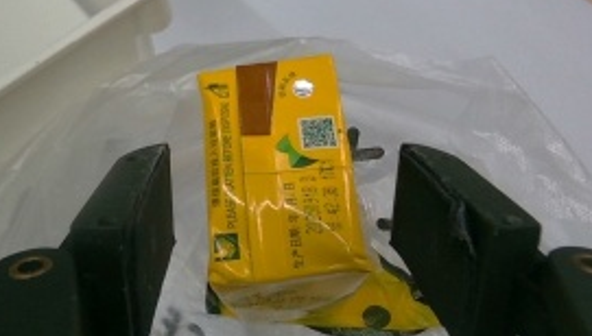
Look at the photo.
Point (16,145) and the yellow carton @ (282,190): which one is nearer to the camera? the yellow carton @ (282,190)
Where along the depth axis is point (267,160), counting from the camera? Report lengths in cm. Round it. 13 cm
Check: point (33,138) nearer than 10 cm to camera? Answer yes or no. no
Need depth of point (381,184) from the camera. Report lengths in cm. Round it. 23 cm
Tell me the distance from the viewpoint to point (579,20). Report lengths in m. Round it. 0.28 m
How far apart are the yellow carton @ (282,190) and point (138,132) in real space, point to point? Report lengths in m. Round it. 0.09 m
